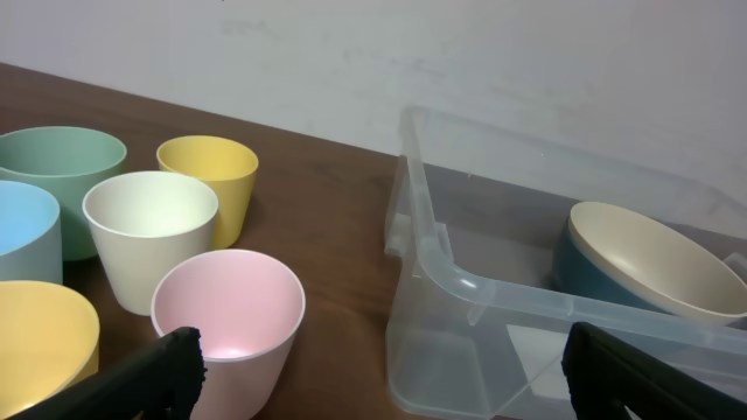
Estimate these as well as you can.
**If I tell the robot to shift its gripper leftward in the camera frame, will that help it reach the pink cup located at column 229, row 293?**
Yes

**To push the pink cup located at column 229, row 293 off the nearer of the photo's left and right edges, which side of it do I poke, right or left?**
Right

